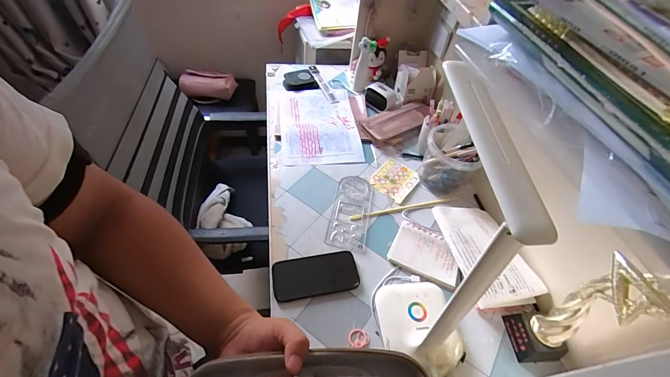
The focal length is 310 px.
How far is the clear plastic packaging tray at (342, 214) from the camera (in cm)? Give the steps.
Opposite edges: (360, 177), (343, 249)
Physical size across the line of sight ≈ 16.7 cm
Apparent size = √((360 - 343)² + (249 - 177)²) = 74 px
Distance = focal length × physical size / apparent size = 310 × 16.7 / 74 = 70.0 cm
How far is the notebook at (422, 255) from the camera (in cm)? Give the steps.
Opposite edges: (392, 242), (457, 274)
Physical size across the line of sight ≈ 15.1 cm
Apparent size = √((457 - 392)² + (274 - 242)²) = 72 px
Distance = focal length × physical size / apparent size = 310 × 15.1 / 72 = 65.0 cm
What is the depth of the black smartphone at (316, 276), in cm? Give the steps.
Opposite edges: (272, 283), (357, 268)
Physical size across the line of sight ≈ 16.6 cm
Apparent size = √((357 - 272)² + (283 - 268)²) = 86 px
Distance = focal length × physical size / apparent size = 310 × 16.6 / 86 = 59.8 cm
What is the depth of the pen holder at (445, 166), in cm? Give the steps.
Opposite edges: (430, 130), (465, 184)
Physical size across the line of sight ≈ 15.2 cm
Apparent size = √((465 - 430)² + (184 - 130)²) = 64 px
Distance = focal length × physical size / apparent size = 310 × 15.2 / 64 = 73.6 cm
